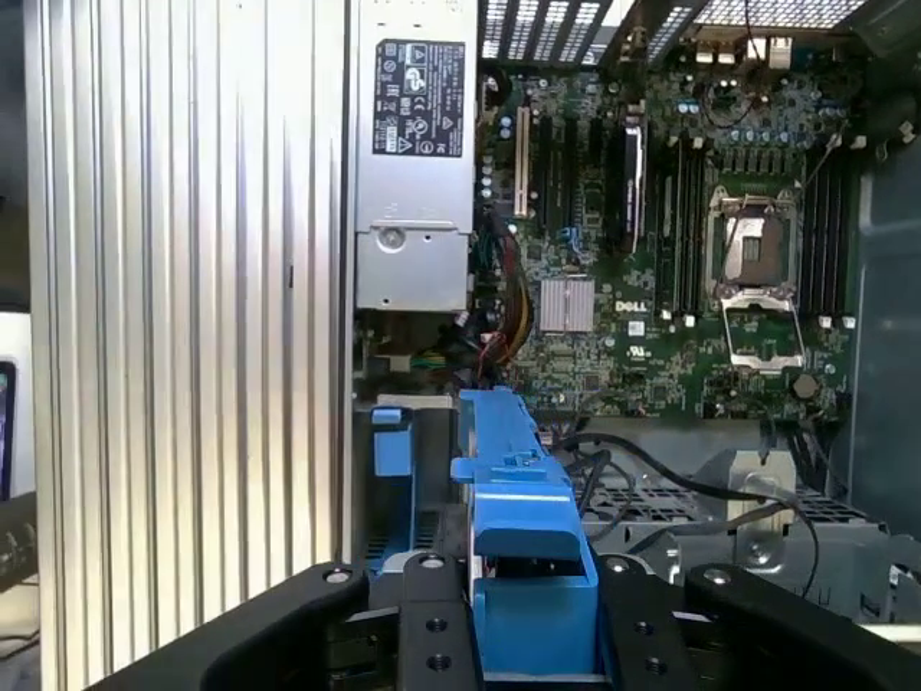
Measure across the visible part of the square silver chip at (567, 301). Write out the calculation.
Actual size ≈ 4.4 cm
Endpoints: (567, 278), (567, 331)
Apparent size = 331 - 278 = 53 px
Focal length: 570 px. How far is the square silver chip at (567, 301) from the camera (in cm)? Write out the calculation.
Depth = focal length * actual size / apparent size = 570 * 4.4 / 53 = 47.3 cm
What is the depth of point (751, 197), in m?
0.474
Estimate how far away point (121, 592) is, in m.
0.491
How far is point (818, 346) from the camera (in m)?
0.487
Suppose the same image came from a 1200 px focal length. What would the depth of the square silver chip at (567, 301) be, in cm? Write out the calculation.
Depth = focal length * actual size / apparent size = 1200 * 4.4 / 53 = 99.6 cm
